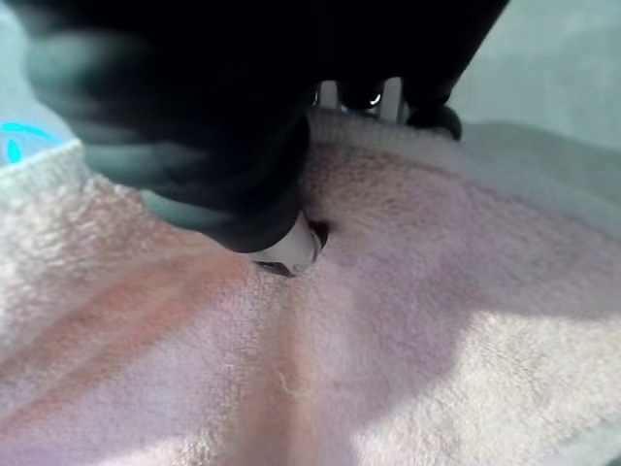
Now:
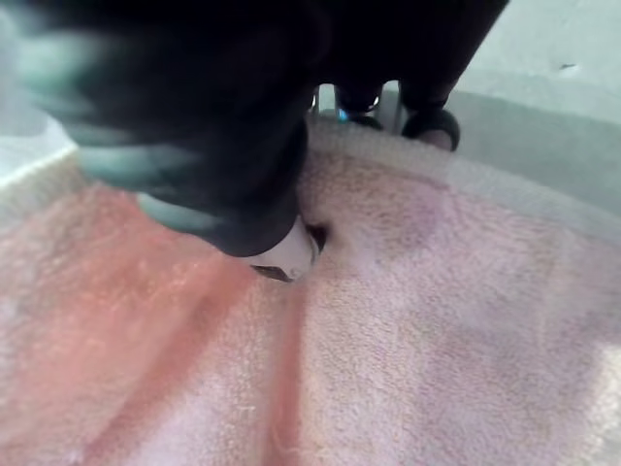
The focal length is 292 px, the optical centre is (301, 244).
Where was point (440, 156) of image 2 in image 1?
moved
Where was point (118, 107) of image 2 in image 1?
on the gripper
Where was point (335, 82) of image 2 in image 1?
on the gripper
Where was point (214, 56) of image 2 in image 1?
on the gripper
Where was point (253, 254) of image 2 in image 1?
on the gripper
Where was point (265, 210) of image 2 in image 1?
on the gripper
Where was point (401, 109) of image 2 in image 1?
on the gripper
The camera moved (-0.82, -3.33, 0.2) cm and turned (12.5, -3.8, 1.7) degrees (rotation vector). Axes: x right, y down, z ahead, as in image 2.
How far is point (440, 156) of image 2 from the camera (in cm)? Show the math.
Same point in image 1: it moved, so can't triangulate
Depth by eye ~ 10.8 cm
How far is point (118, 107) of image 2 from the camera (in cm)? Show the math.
Same point in image 1: it moves with the camera, so can't triangulate
Depth by eye ~ 4.3 cm
